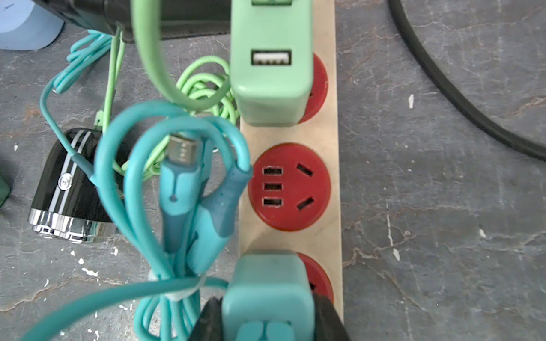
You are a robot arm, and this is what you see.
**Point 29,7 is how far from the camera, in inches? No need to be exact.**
The camera is 8 in from point 29,7.

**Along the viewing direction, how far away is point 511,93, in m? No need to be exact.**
It's about 0.18 m away.

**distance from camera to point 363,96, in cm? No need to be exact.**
The camera is 19 cm from point 363,96.

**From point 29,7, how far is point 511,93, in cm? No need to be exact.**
Estimated: 34 cm.

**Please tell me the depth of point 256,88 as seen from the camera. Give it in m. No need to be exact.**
Its depth is about 0.08 m.

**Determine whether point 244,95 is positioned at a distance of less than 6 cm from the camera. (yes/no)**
No.

